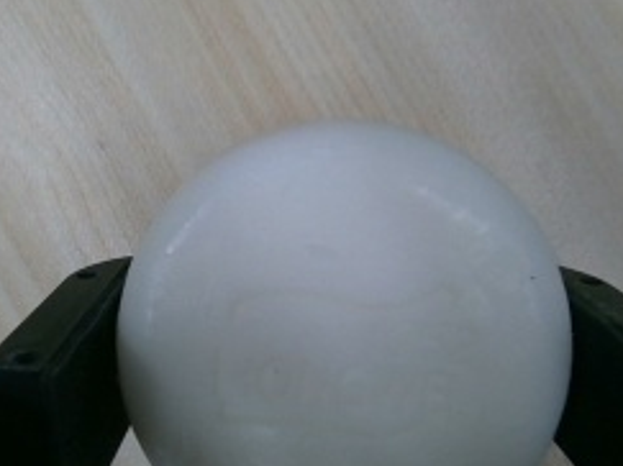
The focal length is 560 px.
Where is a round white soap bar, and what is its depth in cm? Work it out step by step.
Pixel: (344, 313)
Edge pixels: (119, 340), (567, 340)
Size in the image = 567 - 119 = 448 px
Actual size ≈ 5.7 cm
Depth = focal length * actual size / size in the image = 560 * 5.7 / 448 = 7.1 cm
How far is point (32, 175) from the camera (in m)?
0.12
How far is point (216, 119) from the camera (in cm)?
11.9
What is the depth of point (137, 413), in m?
0.07
